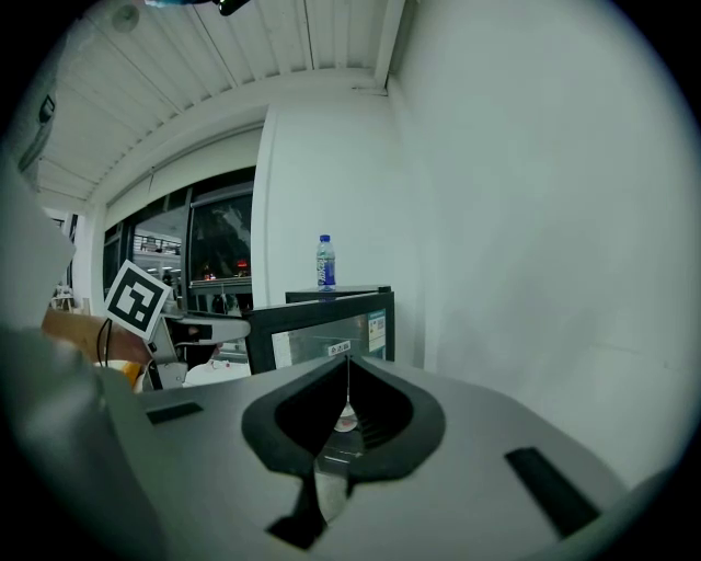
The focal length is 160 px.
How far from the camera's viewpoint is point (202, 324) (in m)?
0.161

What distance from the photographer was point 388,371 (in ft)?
0.275

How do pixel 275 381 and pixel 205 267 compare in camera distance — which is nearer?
pixel 275 381

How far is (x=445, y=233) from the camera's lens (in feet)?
2.407

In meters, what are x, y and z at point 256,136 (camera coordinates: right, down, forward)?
(-0.880, -1.303, 1.124)

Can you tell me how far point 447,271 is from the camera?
0.738m

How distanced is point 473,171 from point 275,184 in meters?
1.092

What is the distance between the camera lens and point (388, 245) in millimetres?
951

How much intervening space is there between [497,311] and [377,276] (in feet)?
2.038

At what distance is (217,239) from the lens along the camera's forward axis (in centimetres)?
124.2

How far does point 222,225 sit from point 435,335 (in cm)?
185.7

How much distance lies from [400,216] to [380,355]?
2.671 feet

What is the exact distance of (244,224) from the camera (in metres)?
1.237

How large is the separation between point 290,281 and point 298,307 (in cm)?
71.8

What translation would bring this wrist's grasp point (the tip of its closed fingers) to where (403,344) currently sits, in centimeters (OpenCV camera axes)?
(32.2, 35.8, 83.7)

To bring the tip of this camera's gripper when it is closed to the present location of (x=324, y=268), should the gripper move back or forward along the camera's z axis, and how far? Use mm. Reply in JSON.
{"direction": "forward", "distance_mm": 488}

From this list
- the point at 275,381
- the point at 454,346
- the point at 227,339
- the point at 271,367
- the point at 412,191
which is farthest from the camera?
the point at 412,191

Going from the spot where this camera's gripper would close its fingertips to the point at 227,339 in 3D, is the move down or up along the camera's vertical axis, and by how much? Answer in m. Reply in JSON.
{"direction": "down", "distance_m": 0.029}

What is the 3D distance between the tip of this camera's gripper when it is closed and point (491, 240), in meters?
0.634

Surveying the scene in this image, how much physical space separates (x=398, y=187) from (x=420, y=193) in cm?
16.1

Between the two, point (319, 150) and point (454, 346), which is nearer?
point (454, 346)

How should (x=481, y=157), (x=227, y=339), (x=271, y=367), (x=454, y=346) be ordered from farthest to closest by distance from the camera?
(x=454, y=346) > (x=481, y=157) > (x=271, y=367) > (x=227, y=339)

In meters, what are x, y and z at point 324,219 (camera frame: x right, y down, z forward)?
(-0.162, -0.343, 0.948)

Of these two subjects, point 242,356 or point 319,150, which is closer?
point 319,150

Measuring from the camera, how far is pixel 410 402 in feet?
0.185

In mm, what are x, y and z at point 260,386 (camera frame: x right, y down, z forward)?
(-44, 52, 65)

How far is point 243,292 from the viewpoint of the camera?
1.171m
